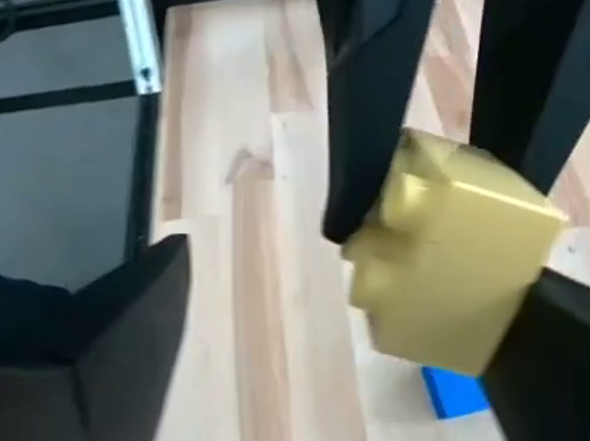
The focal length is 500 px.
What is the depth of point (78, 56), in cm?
53.3
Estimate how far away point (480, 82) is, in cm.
11.5
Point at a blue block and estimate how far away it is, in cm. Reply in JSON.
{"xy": [457, 396], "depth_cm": 26.7}
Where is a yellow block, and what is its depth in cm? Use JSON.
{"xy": [446, 253], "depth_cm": 7.3}
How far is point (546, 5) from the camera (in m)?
0.097
